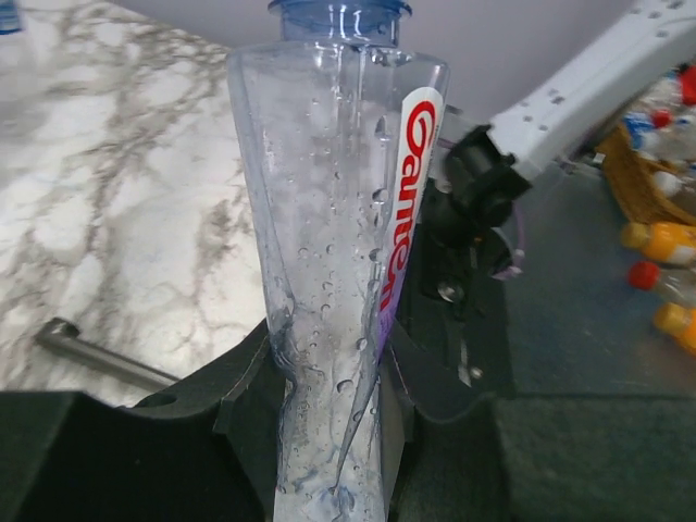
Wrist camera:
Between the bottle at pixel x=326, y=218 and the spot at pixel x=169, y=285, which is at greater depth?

the spot at pixel x=169, y=285

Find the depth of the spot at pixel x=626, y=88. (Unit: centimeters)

It's 37.6 centimeters away.

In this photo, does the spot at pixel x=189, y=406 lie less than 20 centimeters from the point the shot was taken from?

yes

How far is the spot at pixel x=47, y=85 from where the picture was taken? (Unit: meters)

The camera is 0.484 meters from the spot at pixel x=47, y=85.

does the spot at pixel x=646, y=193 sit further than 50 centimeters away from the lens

yes

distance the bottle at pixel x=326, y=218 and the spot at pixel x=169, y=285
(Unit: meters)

That's roughly 0.348 meters.

